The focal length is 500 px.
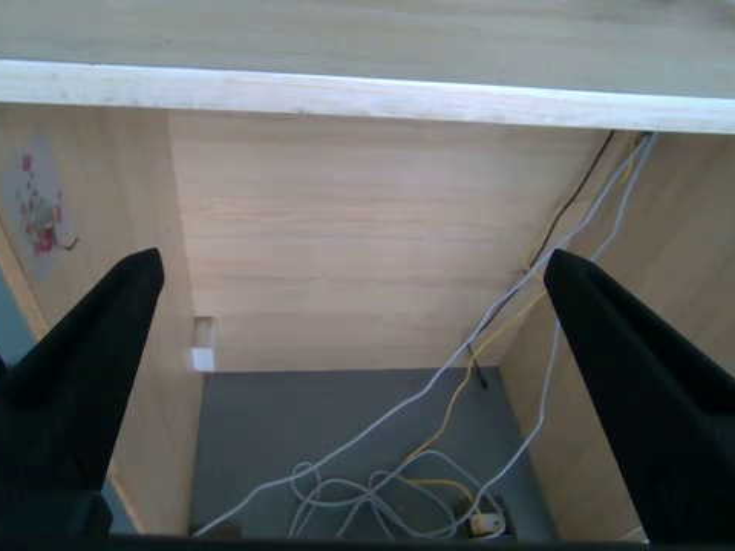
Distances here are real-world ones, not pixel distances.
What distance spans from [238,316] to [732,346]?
784mm

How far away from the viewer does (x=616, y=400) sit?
0.11 m

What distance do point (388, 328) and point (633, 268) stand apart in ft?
1.55

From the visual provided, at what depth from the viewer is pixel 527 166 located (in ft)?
2.77

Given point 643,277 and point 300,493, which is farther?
point 300,493

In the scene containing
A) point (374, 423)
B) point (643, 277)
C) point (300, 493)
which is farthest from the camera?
point (374, 423)

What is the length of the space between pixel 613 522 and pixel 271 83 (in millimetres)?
956

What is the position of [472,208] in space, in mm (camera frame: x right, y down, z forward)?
(174, -111, 893)

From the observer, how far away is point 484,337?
3.813ft

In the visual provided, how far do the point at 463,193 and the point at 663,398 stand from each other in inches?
31.19

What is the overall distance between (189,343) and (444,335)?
1.814ft

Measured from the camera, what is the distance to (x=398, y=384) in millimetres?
1174

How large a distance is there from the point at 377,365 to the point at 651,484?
3.646ft

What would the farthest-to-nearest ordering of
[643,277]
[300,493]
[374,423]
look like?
[374,423], [300,493], [643,277]

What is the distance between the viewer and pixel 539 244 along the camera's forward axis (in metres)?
0.98

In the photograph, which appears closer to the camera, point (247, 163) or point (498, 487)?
point (247, 163)

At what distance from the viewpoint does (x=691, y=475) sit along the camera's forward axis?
0.09 m

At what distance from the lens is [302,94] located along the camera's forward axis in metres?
0.24

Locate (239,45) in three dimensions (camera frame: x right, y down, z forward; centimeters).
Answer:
(-6.1, -10.9, 23.8)

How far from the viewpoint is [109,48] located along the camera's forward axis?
0.741ft

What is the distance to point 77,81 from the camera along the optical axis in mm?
221

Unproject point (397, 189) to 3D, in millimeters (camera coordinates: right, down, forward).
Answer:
(44, -138, 835)

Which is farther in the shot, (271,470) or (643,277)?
(271,470)
